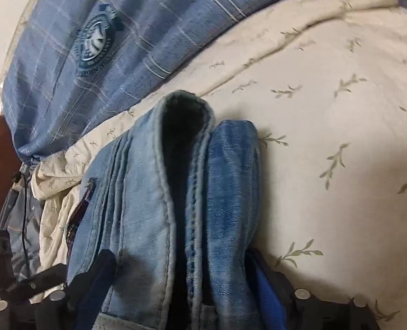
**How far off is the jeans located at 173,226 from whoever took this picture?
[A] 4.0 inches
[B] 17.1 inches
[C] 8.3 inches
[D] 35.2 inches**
[A] 4.0 inches

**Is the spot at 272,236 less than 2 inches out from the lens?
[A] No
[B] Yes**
[A] No

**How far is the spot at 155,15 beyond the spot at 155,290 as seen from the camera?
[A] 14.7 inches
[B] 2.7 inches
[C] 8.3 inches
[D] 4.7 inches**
[C] 8.3 inches

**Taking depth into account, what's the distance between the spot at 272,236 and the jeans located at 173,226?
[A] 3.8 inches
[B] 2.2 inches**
[B] 2.2 inches

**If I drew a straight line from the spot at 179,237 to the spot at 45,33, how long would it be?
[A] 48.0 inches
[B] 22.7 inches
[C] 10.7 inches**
[B] 22.7 inches

